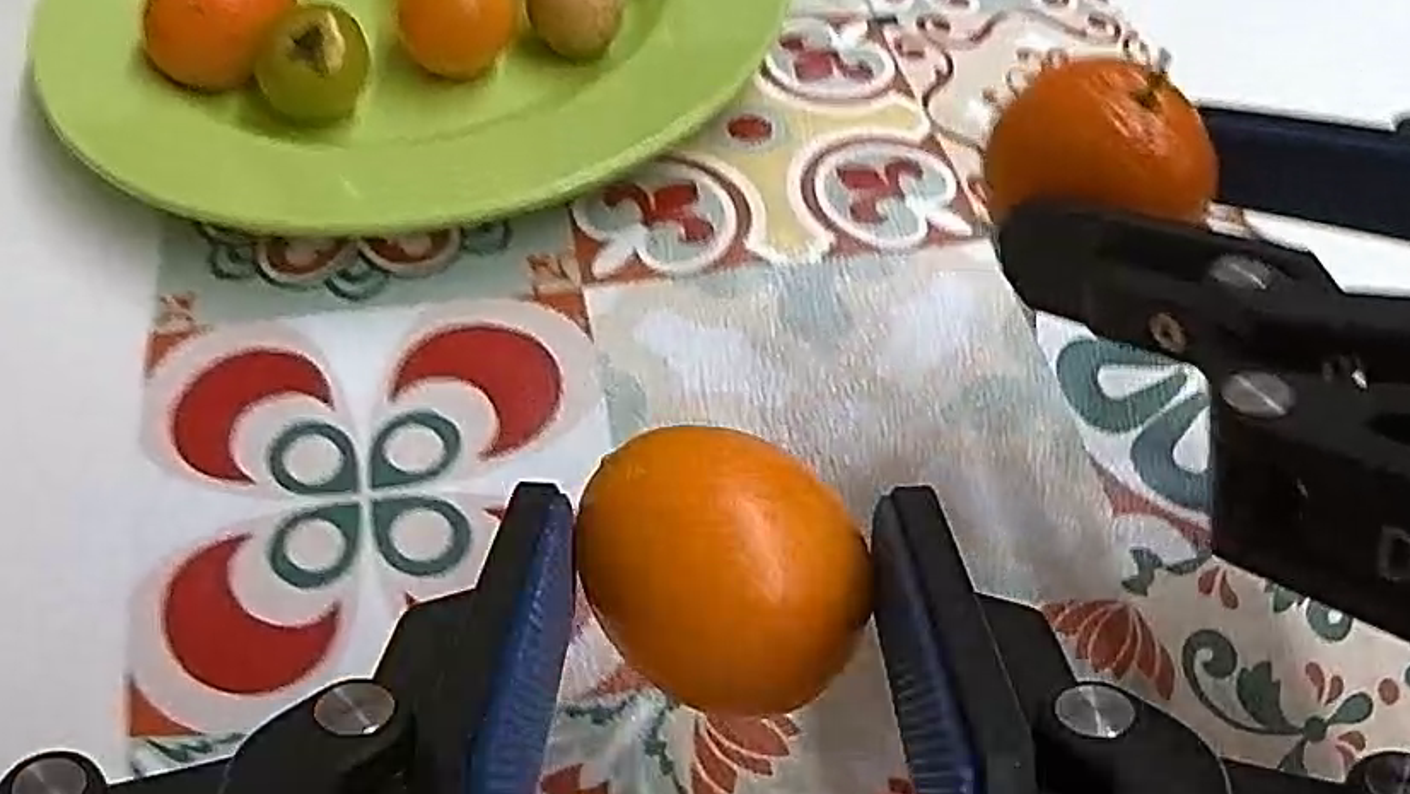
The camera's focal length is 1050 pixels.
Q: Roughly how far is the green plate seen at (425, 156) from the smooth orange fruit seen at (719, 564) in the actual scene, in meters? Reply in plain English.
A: Approximately 0.153 metres.
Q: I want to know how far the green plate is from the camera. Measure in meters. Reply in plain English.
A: About 0.234 metres from the camera.
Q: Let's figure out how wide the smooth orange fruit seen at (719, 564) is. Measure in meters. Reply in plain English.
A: Best guess: 0.036 metres.
